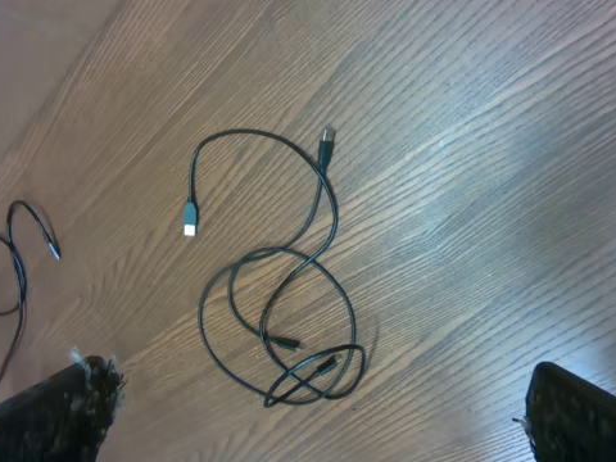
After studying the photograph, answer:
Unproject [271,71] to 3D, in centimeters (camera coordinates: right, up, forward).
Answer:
(-4.0, 17.6, 46.0)

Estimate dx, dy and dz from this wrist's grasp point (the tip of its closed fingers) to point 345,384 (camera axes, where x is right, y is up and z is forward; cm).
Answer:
(4.0, -14.0, 37.8)

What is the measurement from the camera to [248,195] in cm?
49.3

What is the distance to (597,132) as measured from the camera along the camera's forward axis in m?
0.341

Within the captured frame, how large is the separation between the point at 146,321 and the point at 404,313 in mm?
363

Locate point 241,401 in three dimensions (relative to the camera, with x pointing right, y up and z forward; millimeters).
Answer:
(-84, -218, 538)

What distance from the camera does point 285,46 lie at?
45.0 cm

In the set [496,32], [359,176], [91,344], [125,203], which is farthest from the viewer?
[91,344]

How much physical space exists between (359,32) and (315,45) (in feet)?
0.164

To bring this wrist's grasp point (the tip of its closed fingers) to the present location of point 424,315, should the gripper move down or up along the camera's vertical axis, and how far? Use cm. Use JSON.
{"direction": "down", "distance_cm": 5.2}

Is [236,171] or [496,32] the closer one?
[496,32]

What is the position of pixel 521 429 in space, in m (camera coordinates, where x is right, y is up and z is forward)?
(0.212, -0.196, 0.400)

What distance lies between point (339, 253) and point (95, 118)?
39.0 cm

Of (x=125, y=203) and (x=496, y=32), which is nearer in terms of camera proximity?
(x=496, y=32)

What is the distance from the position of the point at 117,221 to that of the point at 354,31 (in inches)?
15.80

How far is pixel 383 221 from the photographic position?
430 millimetres

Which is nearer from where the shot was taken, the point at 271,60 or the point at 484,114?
the point at 484,114

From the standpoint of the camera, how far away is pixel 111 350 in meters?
0.629

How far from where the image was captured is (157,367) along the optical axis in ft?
1.944

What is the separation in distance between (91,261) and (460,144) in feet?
1.734

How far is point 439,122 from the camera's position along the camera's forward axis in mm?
394

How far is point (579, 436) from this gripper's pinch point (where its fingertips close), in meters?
0.051

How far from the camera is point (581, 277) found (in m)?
0.360

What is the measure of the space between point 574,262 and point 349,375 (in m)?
0.258

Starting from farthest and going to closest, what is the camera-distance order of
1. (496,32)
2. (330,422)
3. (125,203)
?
1. (125,203)
2. (330,422)
3. (496,32)

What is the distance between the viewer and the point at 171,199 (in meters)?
0.542

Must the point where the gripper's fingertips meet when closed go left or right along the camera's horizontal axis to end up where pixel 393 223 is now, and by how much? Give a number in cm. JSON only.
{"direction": "right", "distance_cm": 8.4}
